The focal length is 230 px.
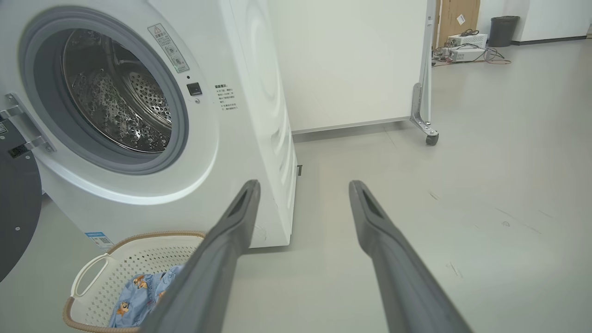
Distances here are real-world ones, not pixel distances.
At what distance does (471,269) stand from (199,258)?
2.091ft

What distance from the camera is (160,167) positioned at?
49.8 centimetres

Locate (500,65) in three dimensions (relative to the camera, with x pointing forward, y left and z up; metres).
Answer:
(1.713, -1.623, 0.930)

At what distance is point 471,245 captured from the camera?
0.549m

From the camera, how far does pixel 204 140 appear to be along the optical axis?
18.05 inches

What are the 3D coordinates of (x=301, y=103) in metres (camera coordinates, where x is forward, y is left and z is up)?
(1.022, -0.028, 0.358)

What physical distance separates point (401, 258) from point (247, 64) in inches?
16.85

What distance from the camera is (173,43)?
13.93 inches

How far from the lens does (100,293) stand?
50.4 cm

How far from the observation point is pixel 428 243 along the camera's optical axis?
0.578 m

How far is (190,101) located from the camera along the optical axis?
0.416 m

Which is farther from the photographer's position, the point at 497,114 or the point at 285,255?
the point at 497,114

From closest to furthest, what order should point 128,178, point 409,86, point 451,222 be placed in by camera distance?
point 128,178 < point 451,222 < point 409,86

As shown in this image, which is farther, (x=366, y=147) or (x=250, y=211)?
(x=366, y=147)

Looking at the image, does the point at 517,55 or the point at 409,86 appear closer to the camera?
the point at 409,86

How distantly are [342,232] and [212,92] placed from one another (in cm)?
49.2

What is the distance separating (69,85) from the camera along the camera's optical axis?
0.497 m

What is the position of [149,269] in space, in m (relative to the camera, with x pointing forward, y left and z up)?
(0.614, 0.403, -0.240)

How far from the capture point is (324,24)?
0.842 meters

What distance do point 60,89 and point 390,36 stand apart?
40.37 inches

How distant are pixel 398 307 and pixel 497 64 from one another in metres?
2.526

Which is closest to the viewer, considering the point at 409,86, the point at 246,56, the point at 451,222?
the point at 246,56

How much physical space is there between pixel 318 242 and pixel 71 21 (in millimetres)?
668
